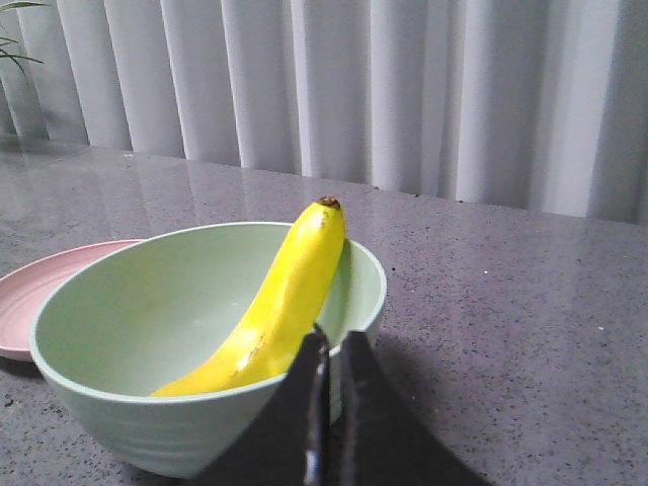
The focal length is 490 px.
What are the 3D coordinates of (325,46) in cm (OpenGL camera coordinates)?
(-0.4, 27.5, -73.4)

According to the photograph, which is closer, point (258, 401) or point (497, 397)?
point (258, 401)

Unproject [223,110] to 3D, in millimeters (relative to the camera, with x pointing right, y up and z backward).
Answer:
(-187, 218, -890)

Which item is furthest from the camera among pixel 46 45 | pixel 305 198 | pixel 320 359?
pixel 46 45

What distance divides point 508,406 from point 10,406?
1.103 ft

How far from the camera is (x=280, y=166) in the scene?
34.32 inches

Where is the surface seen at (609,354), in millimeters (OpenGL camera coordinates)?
(207, -90, -368)

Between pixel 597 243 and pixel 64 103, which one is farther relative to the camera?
pixel 64 103

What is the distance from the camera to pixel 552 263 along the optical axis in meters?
0.506

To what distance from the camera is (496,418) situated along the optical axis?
0.314 meters

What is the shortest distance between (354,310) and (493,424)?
0.361 feet

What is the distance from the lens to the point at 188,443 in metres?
0.210

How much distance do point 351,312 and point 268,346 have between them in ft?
0.200

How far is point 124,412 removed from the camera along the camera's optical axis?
20.1cm

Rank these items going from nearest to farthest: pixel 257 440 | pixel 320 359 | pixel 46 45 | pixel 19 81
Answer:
pixel 257 440 < pixel 320 359 < pixel 46 45 < pixel 19 81

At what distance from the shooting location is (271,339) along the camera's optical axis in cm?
29.8

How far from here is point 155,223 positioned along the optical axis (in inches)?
26.03

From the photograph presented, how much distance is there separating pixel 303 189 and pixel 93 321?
0.484 m

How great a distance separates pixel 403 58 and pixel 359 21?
0.275 feet

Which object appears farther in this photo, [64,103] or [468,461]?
[64,103]

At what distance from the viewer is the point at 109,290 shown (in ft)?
1.083

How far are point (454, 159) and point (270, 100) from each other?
1.059 ft

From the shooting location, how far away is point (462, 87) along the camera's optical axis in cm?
65.4
